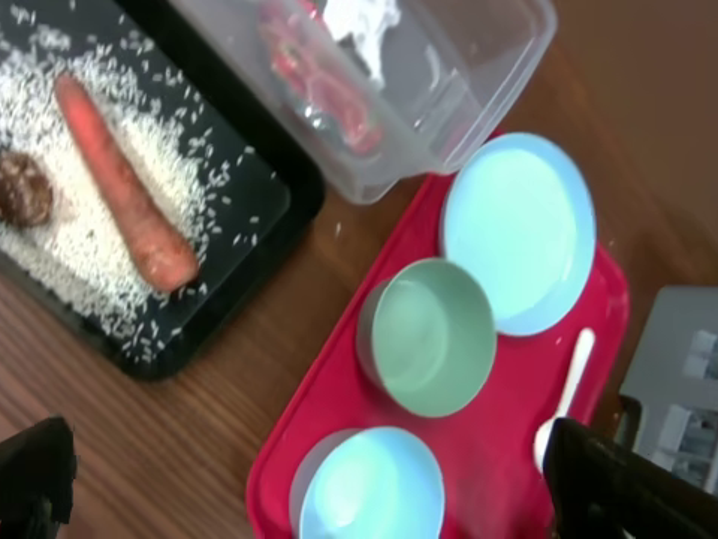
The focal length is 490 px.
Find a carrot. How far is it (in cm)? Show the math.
Pixel: (160, 252)
Opposite edges: (56, 96), (182, 285)
Size in pixels = √((182 - 56)² + (285 - 96)²) = 227 px
Physical size ≈ 13.6 cm
Distance from the camera = focal length · physical size / size in pixels = 490 · 13.6 / 227 = 29.4 cm
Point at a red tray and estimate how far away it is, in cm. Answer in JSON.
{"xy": [480, 439], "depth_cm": 44.1}
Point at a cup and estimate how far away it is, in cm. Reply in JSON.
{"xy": [427, 327], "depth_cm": 41.2}
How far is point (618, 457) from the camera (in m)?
0.07
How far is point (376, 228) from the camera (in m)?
0.41
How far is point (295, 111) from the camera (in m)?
0.37
